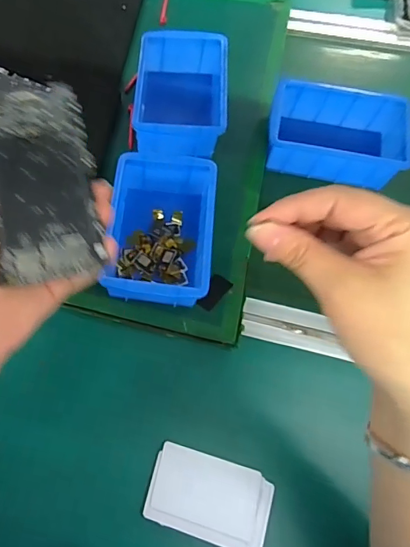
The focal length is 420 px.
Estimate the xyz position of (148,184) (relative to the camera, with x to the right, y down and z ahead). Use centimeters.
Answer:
(-6.9, -9.7, 45.5)

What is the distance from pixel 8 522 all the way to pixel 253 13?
68.6cm

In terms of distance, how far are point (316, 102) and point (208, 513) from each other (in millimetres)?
460

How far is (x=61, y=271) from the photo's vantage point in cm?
25.6

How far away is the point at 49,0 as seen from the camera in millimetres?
562

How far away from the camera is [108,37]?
0.547 m

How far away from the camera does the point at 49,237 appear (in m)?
0.262

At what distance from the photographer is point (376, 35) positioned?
2.181 ft

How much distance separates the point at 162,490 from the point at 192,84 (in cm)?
46.4

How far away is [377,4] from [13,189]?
63.0 cm

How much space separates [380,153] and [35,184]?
438 millimetres

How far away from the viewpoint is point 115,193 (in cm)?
40.2

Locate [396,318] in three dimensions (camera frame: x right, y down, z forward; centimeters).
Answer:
(8.8, 2.2, 23.7)

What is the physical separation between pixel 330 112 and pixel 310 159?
8.8 cm

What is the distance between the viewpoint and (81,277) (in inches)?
10.93

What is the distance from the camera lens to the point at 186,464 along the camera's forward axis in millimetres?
379

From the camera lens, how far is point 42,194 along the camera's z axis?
0.272 metres

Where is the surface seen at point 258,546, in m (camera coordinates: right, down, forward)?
(0.035, 0.221, 0.365)
